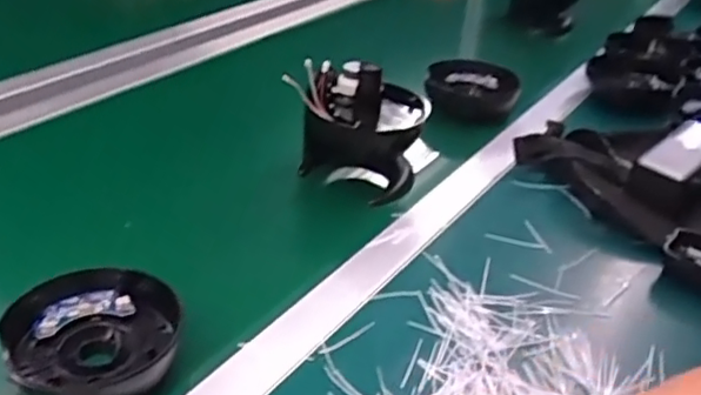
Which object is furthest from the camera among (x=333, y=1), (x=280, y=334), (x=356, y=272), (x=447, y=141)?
(x=333, y=1)

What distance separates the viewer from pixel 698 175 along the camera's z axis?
0.691 meters

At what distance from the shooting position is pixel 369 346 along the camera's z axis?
0.498m

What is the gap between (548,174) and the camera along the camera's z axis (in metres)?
0.722

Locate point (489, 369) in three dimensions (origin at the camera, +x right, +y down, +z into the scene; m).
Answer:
(0.098, 0.121, 0.492)

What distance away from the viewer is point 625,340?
55.8 centimetres

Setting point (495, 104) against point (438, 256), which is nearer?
point (438, 256)

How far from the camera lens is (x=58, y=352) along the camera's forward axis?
45.2cm

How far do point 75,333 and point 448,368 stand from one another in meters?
0.258

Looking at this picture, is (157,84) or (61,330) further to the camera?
(157,84)

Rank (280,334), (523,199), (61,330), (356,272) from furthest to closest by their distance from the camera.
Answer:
1. (523,199)
2. (356,272)
3. (280,334)
4. (61,330)

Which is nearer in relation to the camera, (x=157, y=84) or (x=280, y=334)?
(x=280, y=334)

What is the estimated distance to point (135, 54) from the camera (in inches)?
36.97

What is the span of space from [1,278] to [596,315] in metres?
0.730

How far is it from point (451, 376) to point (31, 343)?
0.946ft

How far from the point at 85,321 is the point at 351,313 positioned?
0.192 meters

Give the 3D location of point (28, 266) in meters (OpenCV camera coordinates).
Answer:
(-0.444, 0.095, 0.950)

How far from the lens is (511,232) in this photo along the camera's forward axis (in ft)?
2.102

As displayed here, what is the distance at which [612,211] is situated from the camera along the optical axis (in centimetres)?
66.5

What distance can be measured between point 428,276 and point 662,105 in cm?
45.7

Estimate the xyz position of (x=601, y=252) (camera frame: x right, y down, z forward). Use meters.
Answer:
(0.224, 0.049, 0.633)

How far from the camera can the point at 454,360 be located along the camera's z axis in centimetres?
49.7

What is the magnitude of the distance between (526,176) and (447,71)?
21.9 cm
